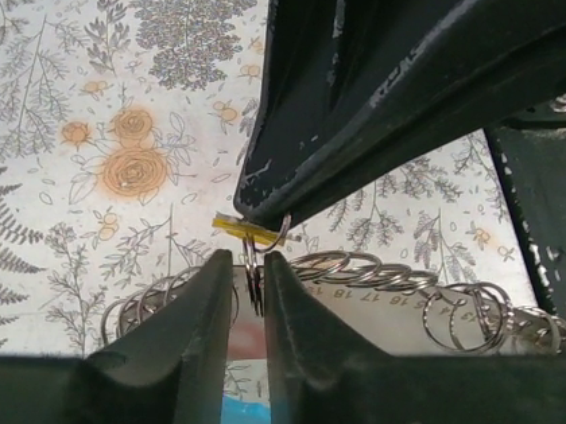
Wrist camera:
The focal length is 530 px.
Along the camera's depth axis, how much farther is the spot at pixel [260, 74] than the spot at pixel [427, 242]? Approximately 0.074 m.
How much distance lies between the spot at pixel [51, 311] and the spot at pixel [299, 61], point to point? Approximately 0.221 m.
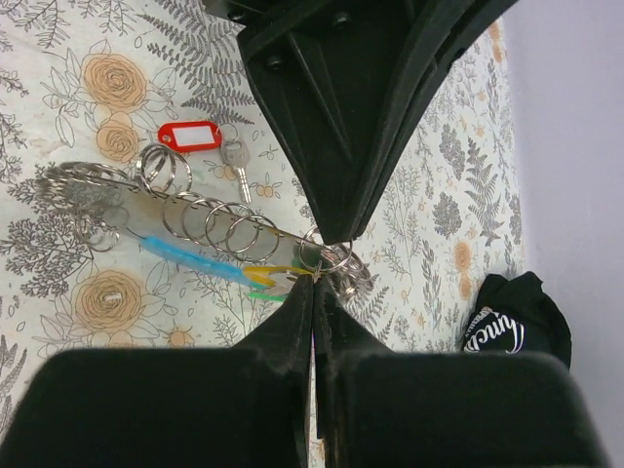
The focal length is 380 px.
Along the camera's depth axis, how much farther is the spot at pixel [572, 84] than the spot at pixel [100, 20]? Approximately 0.322 m.
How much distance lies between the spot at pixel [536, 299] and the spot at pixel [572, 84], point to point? Approximately 0.336 m.
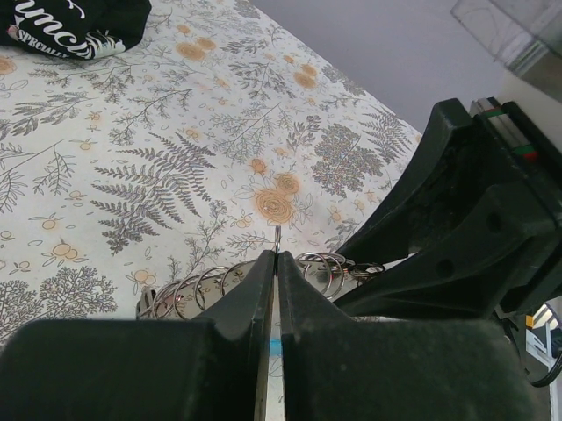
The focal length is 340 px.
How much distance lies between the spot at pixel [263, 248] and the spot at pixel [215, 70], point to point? Approximately 0.276 m.
